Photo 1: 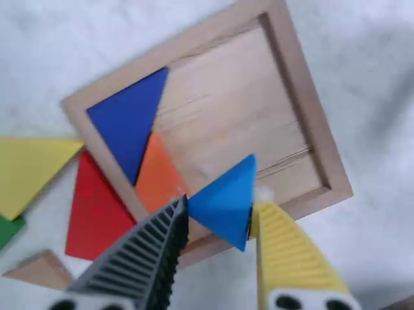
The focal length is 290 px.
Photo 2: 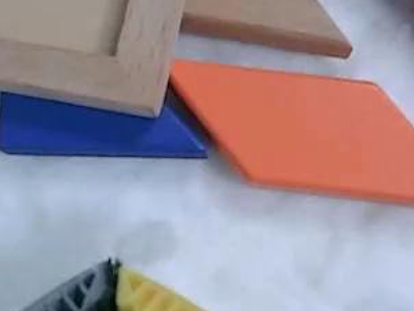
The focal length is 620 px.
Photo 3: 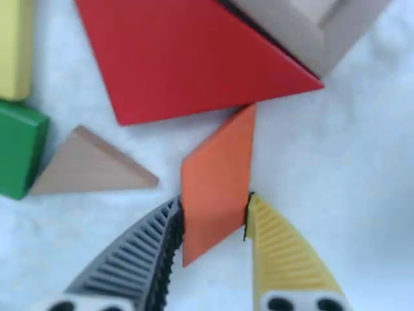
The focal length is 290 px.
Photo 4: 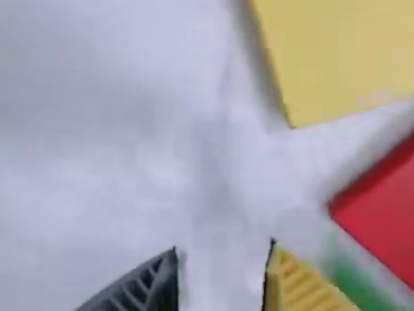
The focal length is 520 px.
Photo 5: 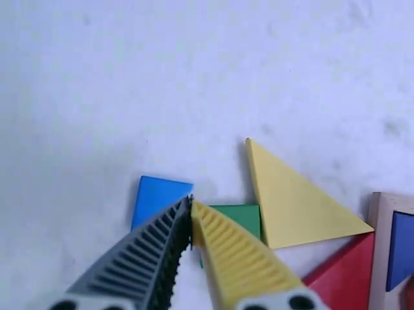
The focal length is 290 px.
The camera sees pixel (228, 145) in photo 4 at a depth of 16.0cm.
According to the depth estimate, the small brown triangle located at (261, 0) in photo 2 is 13.9cm from the camera.
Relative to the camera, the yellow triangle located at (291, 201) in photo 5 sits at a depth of 17.9cm.
